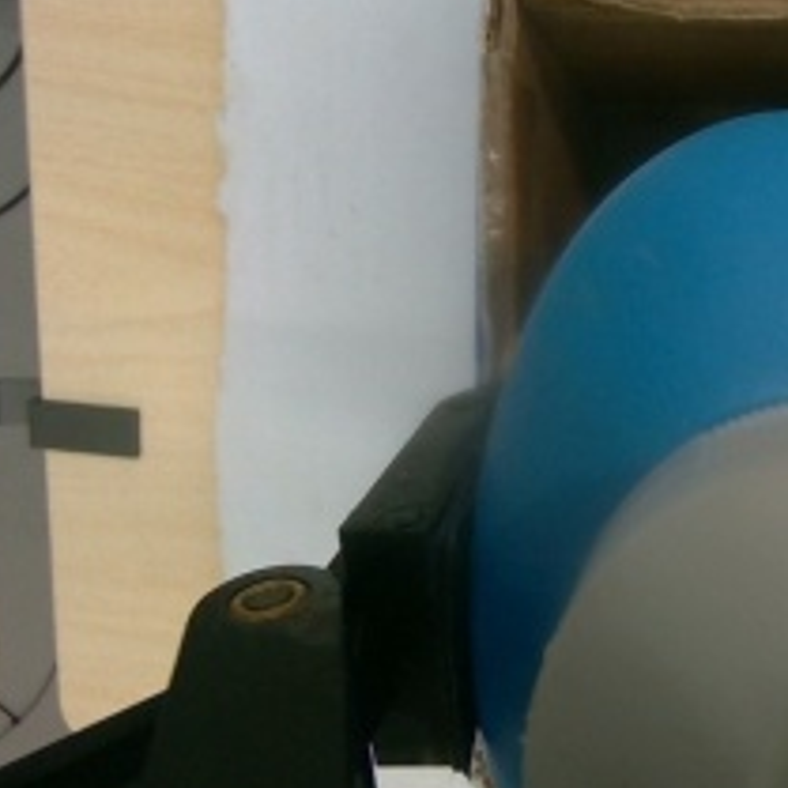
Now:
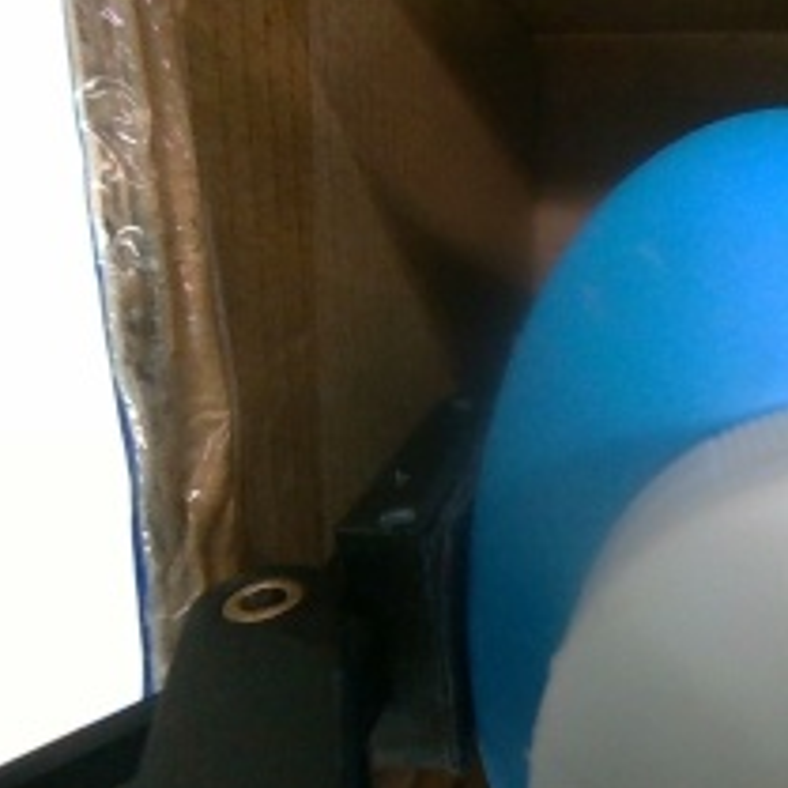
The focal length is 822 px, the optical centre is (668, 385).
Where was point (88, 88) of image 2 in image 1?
[477, 186]
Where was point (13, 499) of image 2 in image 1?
[180, 443]
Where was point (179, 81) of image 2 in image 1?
[506, 181]
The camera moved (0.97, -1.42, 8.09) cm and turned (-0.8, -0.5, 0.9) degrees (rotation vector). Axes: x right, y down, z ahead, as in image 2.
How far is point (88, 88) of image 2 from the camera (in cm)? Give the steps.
Same point in image 1: (477, 186)
Lens distortion: small
With the camera's turn undone = (477, 186) rotated by (0.8, 0.5, -0.9) degrees = (481, 177)
Shift in x = 481 - 88 = 393 px
Pixels from centre = 481 - 668 = -187 px
Depth = (focal length * move right - pixels from centre * move ahead) / shift = (822 * 0.97 - (-187) * 8.09) / 393 = (797.34 - (-1512.83)) / 393 = 2310.17 / 393 = 5.9 cm
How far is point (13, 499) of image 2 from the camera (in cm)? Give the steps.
Same point in image 1: (180, 443)
Lens distortion: too large to triangulate
Depth by eye: about 25.7 cm
